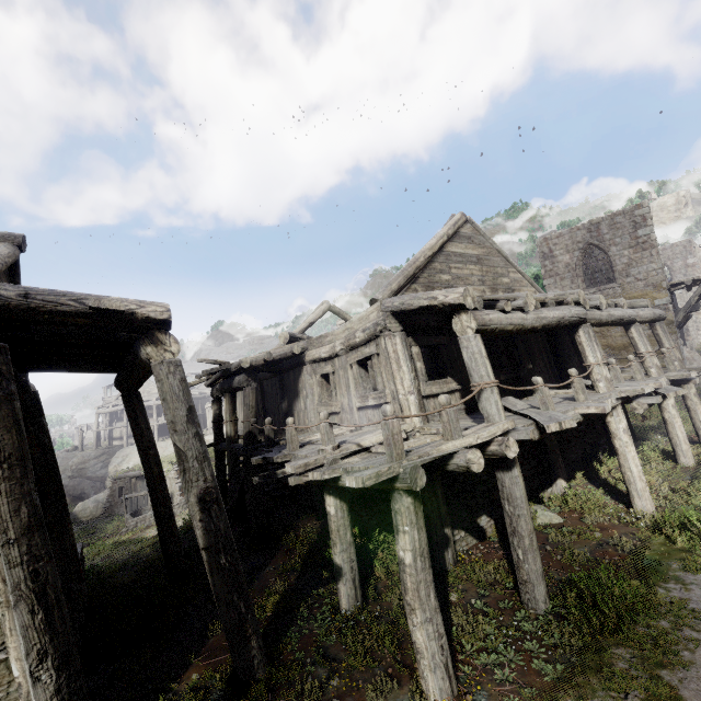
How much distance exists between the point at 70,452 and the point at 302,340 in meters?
47.9

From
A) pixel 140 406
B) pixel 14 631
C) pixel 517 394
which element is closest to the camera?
pixel 14 631

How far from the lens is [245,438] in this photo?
34.9 feet

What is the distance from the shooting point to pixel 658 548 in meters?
6.62

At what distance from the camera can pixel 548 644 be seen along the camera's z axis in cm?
489

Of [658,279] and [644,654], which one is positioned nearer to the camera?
[644,654]

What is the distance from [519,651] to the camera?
191 inches

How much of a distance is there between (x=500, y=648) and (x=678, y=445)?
10.2 metres

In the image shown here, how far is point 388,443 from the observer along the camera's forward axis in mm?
4906

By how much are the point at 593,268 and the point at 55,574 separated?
32.9 metres

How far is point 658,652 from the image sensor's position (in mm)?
4301

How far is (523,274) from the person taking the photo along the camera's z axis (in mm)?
12688

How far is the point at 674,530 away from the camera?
271 inches

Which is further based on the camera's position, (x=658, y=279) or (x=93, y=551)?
(x=658, y=279)

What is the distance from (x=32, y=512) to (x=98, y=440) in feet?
171

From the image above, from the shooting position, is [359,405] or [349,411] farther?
[349,411]

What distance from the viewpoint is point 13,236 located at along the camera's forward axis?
26.3ft

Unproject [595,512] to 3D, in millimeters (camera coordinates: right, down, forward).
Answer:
(6002, 3961, 8594)

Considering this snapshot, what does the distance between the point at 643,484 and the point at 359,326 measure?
773 centimetres

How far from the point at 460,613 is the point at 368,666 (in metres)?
1.67

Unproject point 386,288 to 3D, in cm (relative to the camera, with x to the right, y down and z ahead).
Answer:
(92, -159, 902)

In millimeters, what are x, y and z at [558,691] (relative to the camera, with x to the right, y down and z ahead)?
(2464, 4050, 4160)

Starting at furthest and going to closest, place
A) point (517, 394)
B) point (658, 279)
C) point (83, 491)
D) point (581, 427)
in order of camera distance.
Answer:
point (83, 491)
point (658, 279)
point (581, 427)
point (517, 394)
